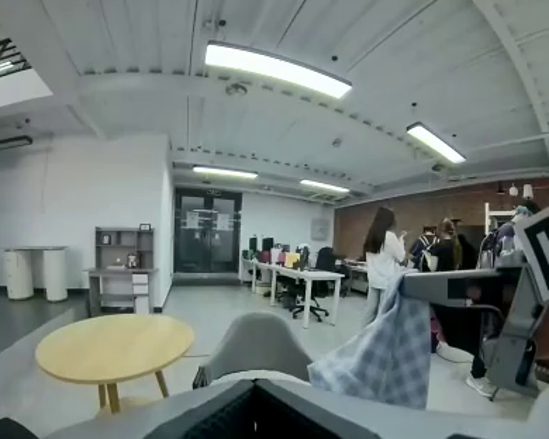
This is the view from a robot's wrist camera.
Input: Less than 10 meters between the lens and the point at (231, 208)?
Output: Yep
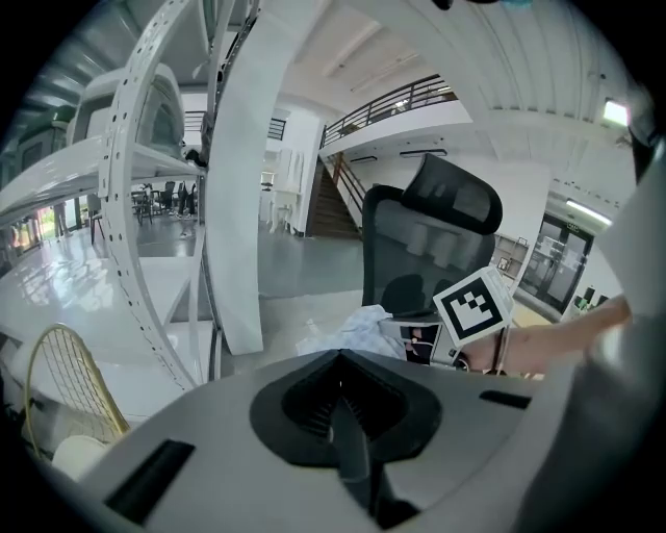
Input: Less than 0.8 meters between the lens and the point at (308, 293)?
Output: Nope
